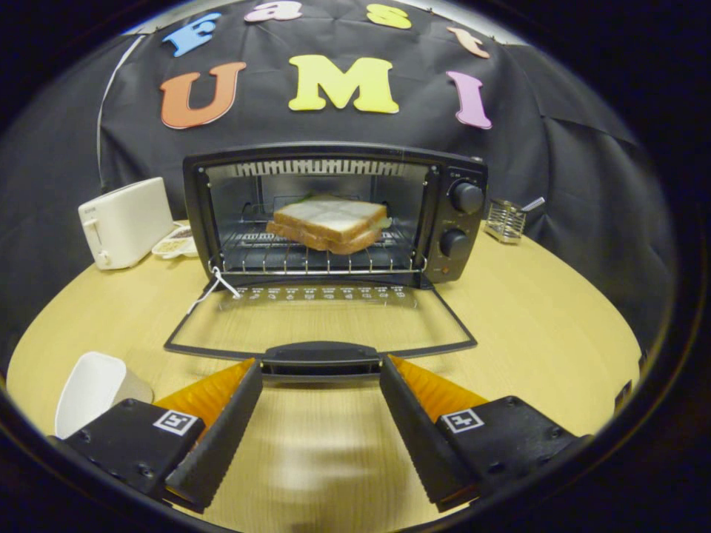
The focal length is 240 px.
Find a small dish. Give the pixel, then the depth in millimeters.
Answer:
[176, 243], 358 millimeters

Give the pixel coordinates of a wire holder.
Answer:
[504, 220]

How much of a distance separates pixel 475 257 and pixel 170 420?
46.7 centimetres

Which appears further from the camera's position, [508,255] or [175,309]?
[508,255]

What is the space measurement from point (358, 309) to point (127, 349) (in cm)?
26.7

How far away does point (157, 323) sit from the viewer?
202mm

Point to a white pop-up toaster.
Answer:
(124,220)

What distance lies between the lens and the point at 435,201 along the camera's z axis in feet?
0.790

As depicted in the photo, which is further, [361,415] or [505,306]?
[505,306]

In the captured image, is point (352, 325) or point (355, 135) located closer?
point (352, 325)

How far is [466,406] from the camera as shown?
8.1cm

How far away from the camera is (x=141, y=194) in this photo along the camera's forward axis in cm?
29.3

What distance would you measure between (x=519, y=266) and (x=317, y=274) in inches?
14.96

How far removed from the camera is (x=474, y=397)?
0.293 ft

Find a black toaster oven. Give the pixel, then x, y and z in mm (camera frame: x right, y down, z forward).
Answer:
(467,221), at (132, -60, 257)

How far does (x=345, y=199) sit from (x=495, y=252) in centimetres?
33.3

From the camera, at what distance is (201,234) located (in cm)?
22.3

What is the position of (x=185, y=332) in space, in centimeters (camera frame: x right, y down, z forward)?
(-16.9, 7.6, 19.1)

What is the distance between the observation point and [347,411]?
0.150 metres

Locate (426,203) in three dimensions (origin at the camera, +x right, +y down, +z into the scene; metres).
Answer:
(0.077, -0.076, 0.244)

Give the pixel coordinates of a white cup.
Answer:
(92,391)

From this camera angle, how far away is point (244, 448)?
10.4 centimetres

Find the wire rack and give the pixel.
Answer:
(315,259)
